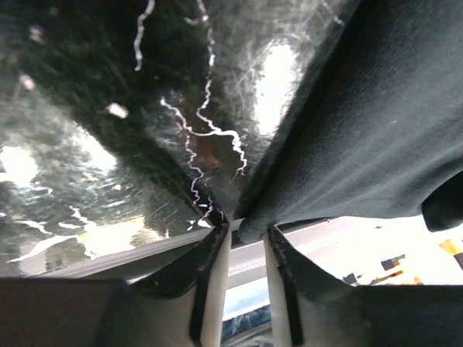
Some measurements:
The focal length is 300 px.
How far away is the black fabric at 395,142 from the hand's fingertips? It measures 78 millimetres.
